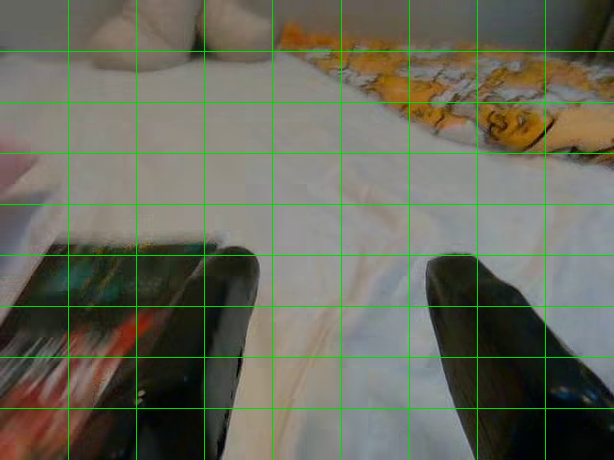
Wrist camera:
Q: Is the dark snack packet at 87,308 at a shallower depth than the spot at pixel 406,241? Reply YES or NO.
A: YES.
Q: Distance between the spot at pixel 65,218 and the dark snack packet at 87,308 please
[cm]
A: 16.4
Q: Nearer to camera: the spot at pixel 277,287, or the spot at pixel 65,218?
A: spot at pixel 277,287
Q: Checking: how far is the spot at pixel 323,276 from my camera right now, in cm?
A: 33.7
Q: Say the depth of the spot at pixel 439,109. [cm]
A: 69.9
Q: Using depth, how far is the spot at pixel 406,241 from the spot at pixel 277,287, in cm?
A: 14.1
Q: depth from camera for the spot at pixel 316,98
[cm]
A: 80.5
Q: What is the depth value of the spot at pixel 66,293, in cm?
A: 29.0
